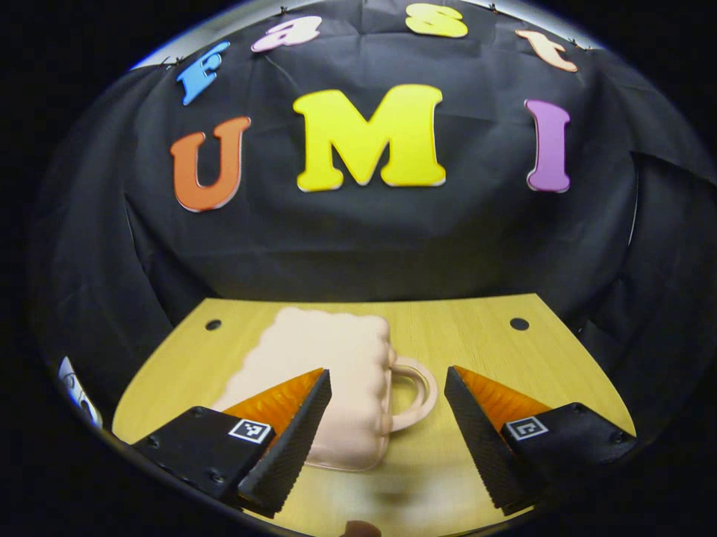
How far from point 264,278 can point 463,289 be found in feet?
1.740

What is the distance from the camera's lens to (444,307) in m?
0.570

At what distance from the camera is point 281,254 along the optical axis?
56.8 cm

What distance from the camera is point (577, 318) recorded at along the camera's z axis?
522mm

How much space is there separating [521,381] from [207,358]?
66.2cm

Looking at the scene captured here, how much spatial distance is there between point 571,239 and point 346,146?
0.623 m

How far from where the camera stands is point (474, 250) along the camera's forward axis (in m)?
0.504

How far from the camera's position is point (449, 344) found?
1.479 ft

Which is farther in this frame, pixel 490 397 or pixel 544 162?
pixel 544 162

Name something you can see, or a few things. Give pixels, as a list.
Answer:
- pale suitcase [339, 385]

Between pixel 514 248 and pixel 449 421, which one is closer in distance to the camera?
pixel 449 421

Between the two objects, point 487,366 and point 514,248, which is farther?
point 514,248

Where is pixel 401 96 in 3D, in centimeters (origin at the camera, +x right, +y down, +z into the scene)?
(7.2, -41.6, 37.0)

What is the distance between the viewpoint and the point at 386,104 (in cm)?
38.5

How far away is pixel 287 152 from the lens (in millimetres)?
458

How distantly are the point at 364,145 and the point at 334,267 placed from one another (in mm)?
323

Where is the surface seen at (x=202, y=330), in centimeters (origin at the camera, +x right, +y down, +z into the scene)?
(-43.1, 18.4, 52.5)

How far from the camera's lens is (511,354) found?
15.30 inches
